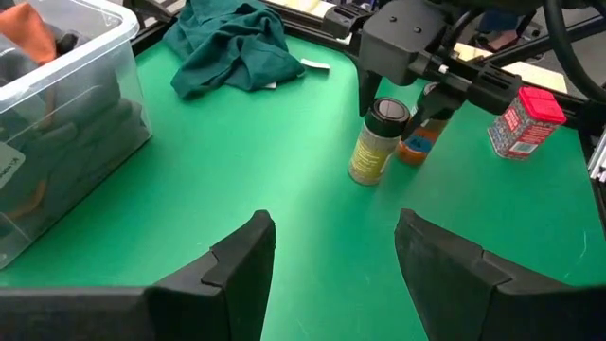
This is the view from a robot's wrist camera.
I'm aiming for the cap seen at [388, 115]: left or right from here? Right.
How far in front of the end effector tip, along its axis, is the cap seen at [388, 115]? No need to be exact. 22 cm.
